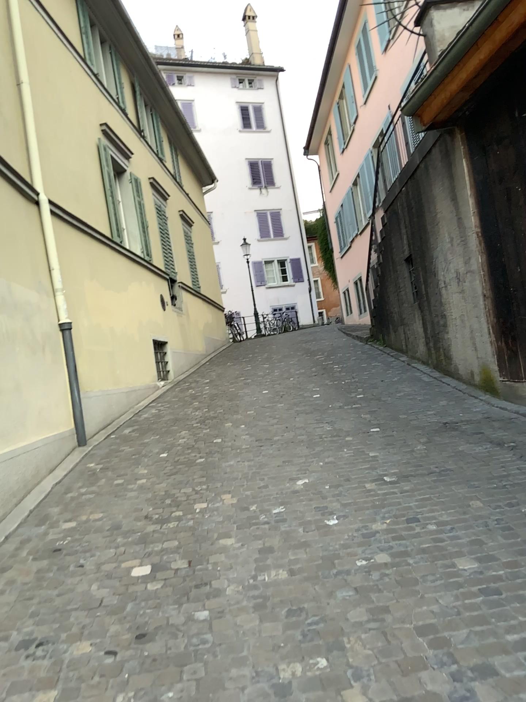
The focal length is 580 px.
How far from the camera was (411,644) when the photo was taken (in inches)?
89.7

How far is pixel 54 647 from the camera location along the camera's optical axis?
258 cm

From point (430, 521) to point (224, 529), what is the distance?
49.5 inches

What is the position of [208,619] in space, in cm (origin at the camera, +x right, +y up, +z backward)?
(-25, -122, -265)

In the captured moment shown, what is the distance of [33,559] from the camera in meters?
3.57

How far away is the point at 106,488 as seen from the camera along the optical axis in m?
4.80

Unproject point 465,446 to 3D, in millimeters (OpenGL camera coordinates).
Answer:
(1683, -817, -4879)

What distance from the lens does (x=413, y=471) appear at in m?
4.39

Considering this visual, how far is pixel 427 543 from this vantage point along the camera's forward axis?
3.15 m

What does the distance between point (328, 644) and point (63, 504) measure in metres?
2.82

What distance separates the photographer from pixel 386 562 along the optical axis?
299 cm

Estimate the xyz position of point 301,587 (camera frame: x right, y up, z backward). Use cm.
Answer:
(18, -116, -285)

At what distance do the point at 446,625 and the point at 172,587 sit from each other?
137 centimetres

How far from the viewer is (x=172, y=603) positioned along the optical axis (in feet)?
9.31

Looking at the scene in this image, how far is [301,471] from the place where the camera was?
4719 millimetres
